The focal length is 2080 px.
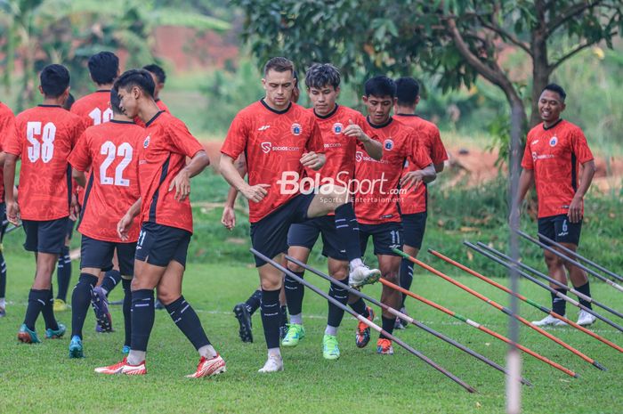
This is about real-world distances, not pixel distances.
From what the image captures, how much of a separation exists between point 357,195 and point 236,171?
2.49m

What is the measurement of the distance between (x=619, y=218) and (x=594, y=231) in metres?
0.83

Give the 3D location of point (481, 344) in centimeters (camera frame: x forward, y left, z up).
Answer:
(1728, -141, -114)

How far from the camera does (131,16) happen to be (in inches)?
2207

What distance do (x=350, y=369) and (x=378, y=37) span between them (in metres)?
11.0

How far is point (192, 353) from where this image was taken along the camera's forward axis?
15.7 metres

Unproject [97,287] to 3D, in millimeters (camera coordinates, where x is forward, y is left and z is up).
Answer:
(18062, 1856, -694)

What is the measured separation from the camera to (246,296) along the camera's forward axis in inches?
897

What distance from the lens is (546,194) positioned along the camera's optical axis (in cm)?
1972

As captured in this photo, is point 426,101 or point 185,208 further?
point 426,101

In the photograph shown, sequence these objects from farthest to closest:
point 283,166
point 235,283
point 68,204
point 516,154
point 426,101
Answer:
point 426,101, point 235,283, point 68,204, point 283,166, point 516,154

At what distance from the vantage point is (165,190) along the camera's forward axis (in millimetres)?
13570

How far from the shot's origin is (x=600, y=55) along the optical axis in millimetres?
34719

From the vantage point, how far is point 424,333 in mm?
18234

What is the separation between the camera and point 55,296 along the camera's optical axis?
22172 mm

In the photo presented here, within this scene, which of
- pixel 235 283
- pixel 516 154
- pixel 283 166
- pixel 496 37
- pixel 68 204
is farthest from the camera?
pixel 496 37

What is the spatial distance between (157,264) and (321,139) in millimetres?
1760

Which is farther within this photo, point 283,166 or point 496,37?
point 496,37

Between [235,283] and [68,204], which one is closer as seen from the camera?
[68,204]

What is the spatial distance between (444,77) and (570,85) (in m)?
22.0

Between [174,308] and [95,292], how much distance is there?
269 centimetres

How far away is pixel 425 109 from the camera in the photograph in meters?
60.6

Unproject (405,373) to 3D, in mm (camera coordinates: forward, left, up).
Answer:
(14336, -646, -1145)
